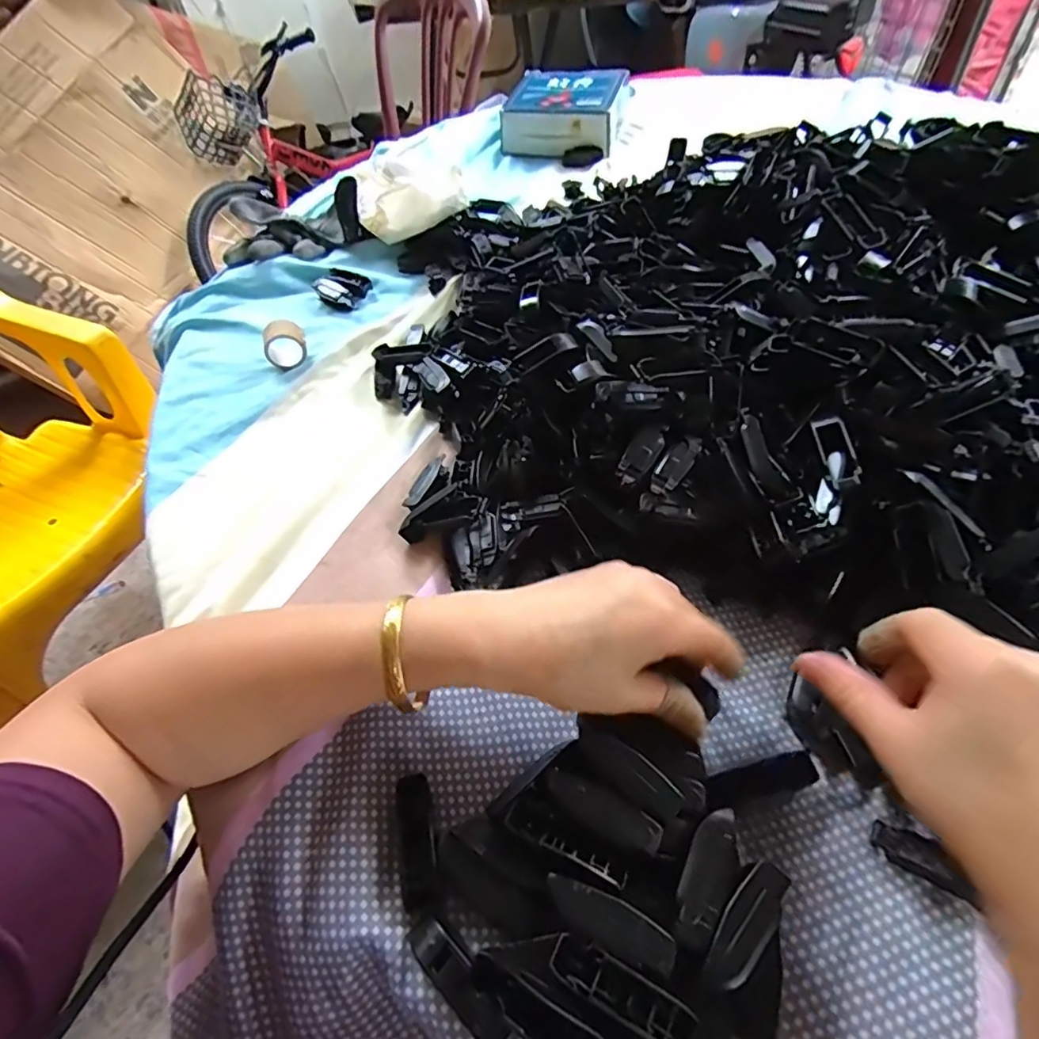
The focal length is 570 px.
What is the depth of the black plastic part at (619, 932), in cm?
23.0
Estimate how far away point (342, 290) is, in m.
0.540
